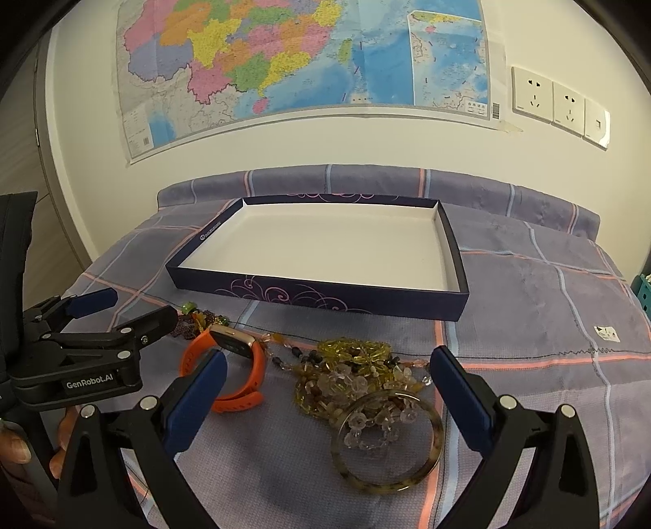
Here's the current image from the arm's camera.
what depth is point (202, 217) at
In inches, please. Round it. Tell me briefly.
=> Seen from the camera, point (202, 217) lies at a depth of 16 inches.
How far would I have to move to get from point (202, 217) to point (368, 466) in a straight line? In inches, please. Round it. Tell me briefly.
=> Straight-line distance, point (202, 217) to point (368, 466): 17 inches.
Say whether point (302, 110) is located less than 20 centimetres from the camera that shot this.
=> no
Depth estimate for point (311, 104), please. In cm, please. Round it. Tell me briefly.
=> Point (311, 104) is at a depth of 36 centimetres.
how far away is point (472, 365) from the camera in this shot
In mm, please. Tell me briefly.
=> In camera coordinates, point (472, 365) has a depth of 152 millimetres.
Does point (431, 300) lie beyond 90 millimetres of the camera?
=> yes
